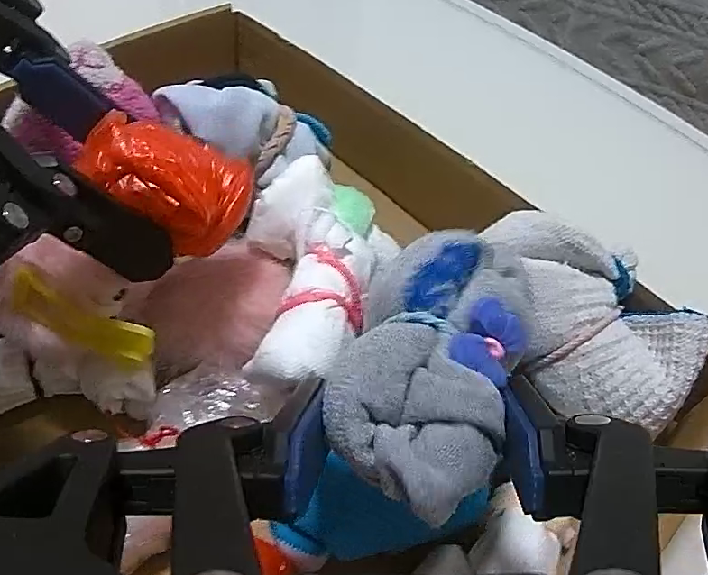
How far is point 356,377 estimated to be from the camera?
134mm

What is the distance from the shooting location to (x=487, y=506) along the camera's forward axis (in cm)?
19.2

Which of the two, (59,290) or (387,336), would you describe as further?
(59,290)

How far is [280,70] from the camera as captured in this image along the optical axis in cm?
33.8

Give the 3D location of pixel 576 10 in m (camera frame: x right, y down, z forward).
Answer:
(0.367, -0.461, 1.009)

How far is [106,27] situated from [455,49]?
0.244 metres

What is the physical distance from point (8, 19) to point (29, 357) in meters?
0.113

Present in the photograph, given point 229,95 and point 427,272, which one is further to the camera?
point 229,95

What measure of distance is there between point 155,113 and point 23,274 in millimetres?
95

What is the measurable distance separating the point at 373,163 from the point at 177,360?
14.3 cm

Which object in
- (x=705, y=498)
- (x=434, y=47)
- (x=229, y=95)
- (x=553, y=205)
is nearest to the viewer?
(x=705, y=498)

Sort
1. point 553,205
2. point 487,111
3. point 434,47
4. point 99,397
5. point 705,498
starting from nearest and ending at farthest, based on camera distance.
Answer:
point 705,498
point 99,397
point 553,205
point 487,111
point 434,47

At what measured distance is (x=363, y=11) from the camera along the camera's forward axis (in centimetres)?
45.4

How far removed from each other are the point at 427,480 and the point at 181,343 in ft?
0.402

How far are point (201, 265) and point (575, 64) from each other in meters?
0.319

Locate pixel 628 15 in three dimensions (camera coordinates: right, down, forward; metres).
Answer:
(0.433, -0.432, 0.945)

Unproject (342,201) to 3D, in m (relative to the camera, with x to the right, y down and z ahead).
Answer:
(-0.004, -0.030, 0.234)

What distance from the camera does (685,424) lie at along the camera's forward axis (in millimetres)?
220

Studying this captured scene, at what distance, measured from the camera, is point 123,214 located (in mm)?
175

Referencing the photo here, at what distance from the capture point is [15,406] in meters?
0.217

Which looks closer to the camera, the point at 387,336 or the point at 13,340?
the point at 387,336

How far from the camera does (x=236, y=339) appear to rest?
8.64 inches

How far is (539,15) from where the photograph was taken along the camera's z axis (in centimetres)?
106.8
